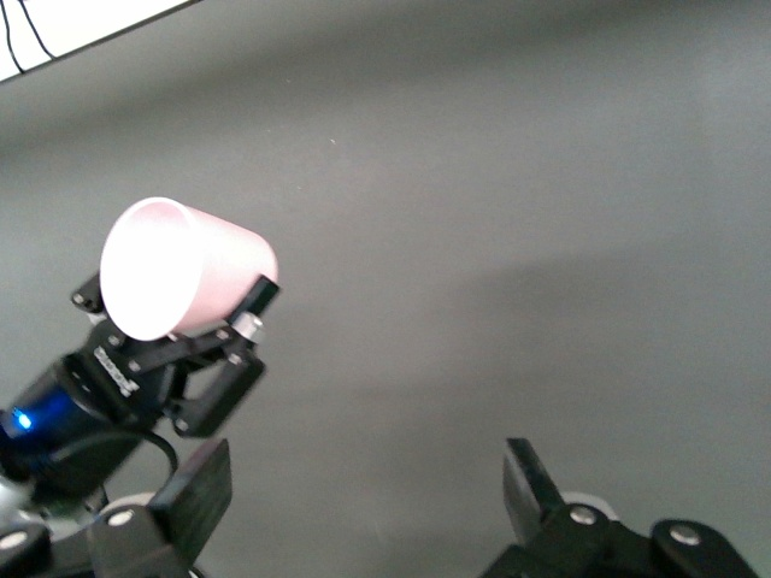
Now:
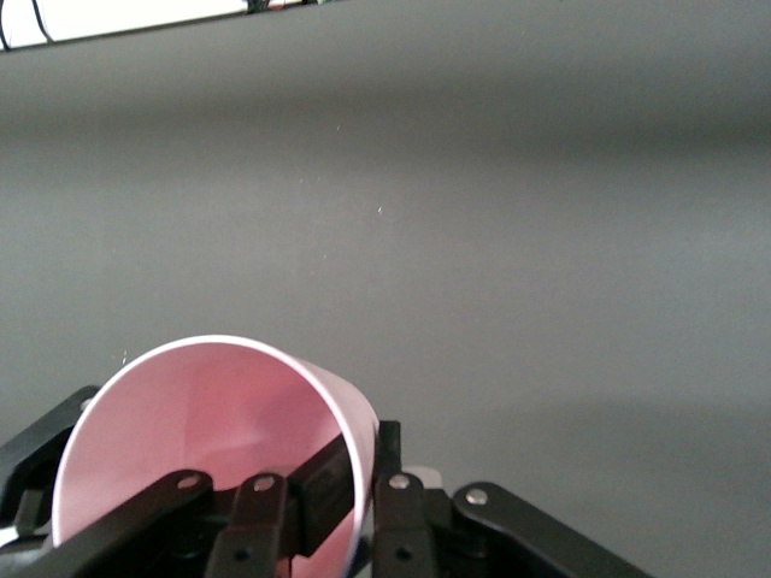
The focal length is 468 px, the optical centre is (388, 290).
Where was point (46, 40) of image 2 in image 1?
[50, 58]
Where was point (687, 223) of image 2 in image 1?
[573, 99]
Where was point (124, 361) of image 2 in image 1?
hidden
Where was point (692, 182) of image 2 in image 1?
[571, 64]
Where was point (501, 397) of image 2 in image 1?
[452, 271]
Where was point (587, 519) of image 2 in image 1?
[532, 353]
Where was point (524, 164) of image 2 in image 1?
[437, 78]
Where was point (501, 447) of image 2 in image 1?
[459, 310]
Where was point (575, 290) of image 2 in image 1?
[494, 174]
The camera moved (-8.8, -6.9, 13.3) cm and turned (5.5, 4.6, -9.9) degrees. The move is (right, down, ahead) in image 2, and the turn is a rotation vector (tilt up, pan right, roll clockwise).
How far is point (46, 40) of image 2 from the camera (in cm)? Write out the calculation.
In image 1: (50, 58)
Lens distortion: small
Without the rotation = (50, 58) rotated by (-5.5, -4.6, 9.9) degrees = (51, 42)
Parallax in x = 51 - 46 = 5 px, too small to triangulate
Depth by eye ≈ 62.7 cm
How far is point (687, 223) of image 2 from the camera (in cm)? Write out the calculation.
In image 1: (573, 99)
Lens distortion: small
Without the rotation = (573, 99) rotated by (-5.5, -4.6, 9.9) degrees = (550, 183)
Parallax in x = 550 - 687 = -137 px
Pixels from centre = 550 - 388 = 162 px
Depth = (focal length * move right - pixels from centre * move ahead) / parallax = (468 * (-8.8) - 162 * 13.3) / (-137) = (-4118.4 - 2154.6) / (-137) = -6273 / (-137) = 45.8 cm
